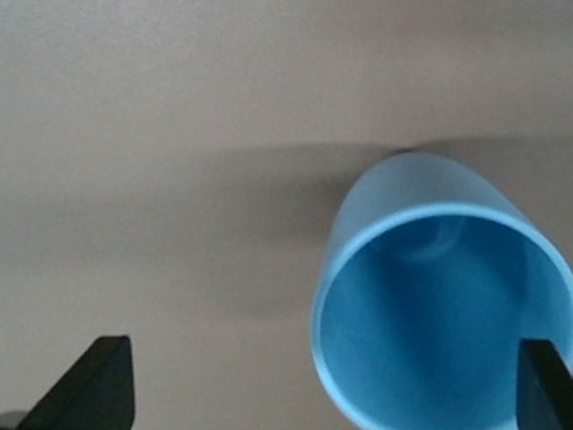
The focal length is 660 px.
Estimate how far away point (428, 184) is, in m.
0.208
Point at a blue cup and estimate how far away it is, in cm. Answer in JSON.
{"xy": [440, 275], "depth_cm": 26.7}
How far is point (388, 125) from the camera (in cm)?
27.2
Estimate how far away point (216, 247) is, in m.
0.280
